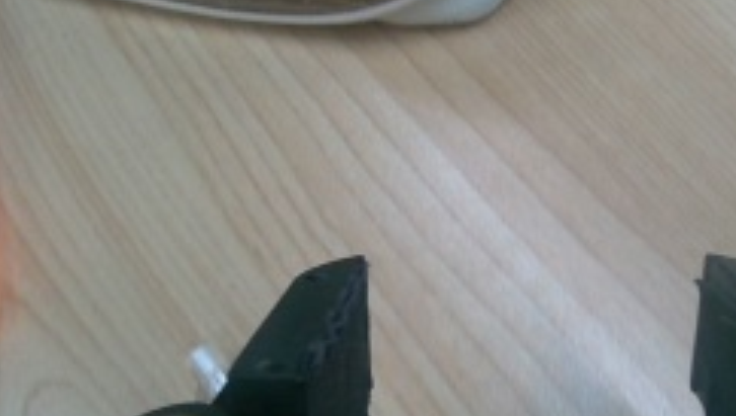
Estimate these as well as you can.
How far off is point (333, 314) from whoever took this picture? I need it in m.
~0.084m
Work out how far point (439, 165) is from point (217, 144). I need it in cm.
~6.2cm
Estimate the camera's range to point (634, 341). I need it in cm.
~13.6cm
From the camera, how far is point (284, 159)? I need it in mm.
~183mm
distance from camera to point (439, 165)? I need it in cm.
~17.1cm
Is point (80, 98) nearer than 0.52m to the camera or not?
yes
